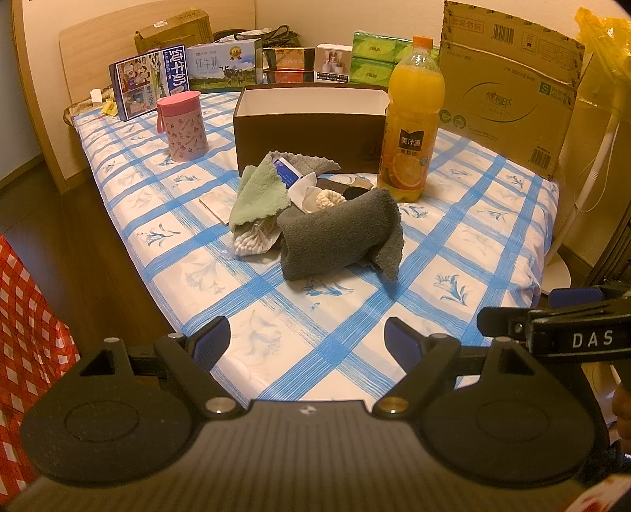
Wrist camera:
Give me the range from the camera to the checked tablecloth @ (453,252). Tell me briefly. Depth: 0.392 m.
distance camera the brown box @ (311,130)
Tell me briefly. Depth: 0.464 m.
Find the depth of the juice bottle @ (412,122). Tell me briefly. About 0.387 m.
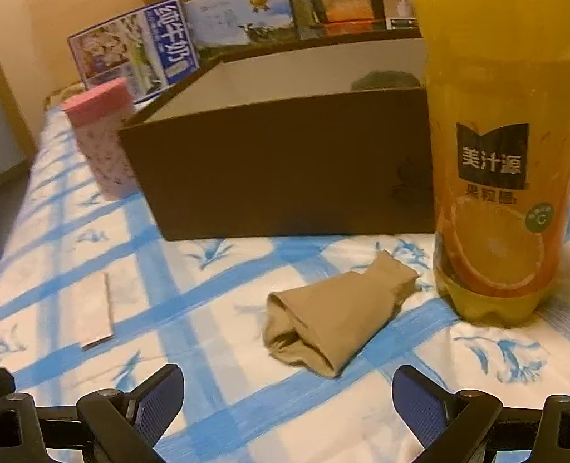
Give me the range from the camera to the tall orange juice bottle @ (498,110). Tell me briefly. Depth: 0.164 m.
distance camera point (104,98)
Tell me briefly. Depth: 0.436 m.
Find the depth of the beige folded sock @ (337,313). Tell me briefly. About 0.247 m.
